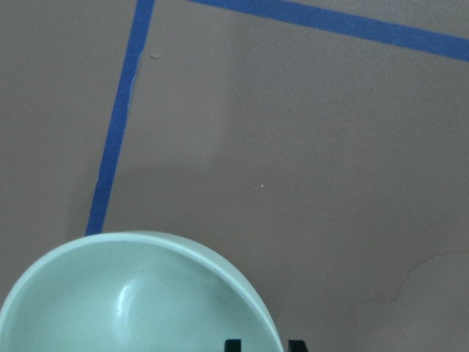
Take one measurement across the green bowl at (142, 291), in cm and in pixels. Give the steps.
Actual size ≈ 11.0 cm
Edge pixels: (10, 291), (256, 291)
Size in the image = 256 − 10 = 246 px
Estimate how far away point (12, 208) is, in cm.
20.7
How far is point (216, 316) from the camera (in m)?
0.184
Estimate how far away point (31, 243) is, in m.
0.208
